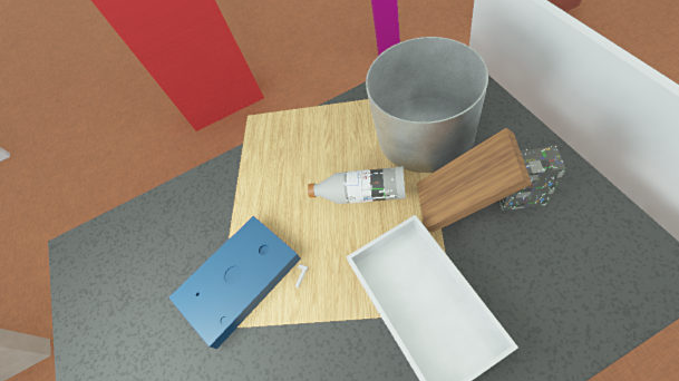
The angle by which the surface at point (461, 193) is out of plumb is 48 deg.
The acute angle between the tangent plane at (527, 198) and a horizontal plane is 90 deg.
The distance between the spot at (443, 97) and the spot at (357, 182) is 0.322 m.
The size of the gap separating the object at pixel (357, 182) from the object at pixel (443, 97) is 0.019 m.
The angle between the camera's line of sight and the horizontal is 57 deg.
